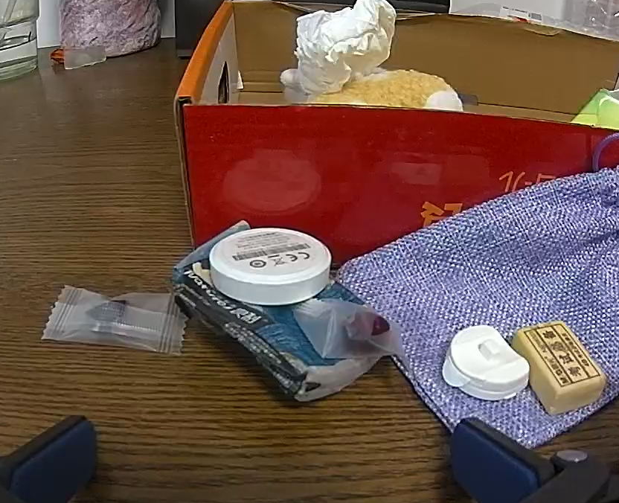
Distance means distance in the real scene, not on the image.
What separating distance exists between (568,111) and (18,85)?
19.22 inches

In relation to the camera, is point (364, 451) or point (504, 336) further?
point (504, 336)

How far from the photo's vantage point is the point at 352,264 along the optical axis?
212 mm

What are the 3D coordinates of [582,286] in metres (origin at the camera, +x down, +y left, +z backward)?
(0.012, -0.104, -0.194)

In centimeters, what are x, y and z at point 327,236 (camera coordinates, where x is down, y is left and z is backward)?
(-0.6, -0.7, -21.5)

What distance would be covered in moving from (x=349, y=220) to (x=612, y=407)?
0.12 m

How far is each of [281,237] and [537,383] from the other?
0.10 meters

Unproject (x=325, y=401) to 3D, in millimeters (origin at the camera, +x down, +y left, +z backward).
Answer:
(46, -5, -169)

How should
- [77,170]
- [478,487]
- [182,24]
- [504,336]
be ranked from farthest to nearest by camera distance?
[182,24] > [77,170] > [504,336] > [478,487]

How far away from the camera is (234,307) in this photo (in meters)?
0.17

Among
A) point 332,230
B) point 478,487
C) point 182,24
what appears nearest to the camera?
point 478,487

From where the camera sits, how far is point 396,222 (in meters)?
0.21

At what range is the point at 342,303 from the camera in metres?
0.17

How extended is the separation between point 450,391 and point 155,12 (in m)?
0.51

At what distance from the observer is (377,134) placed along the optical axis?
0.19 m

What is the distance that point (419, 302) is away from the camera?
198 millimetres

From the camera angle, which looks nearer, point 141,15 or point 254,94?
point 254,94

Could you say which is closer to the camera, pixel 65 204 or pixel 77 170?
pixel 65 204

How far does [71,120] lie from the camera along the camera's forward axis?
0.37m

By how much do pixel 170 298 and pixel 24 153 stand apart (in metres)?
0.20

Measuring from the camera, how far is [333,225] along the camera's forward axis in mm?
212

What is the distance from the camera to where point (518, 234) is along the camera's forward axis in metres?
0.20

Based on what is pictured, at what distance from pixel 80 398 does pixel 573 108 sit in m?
0.43
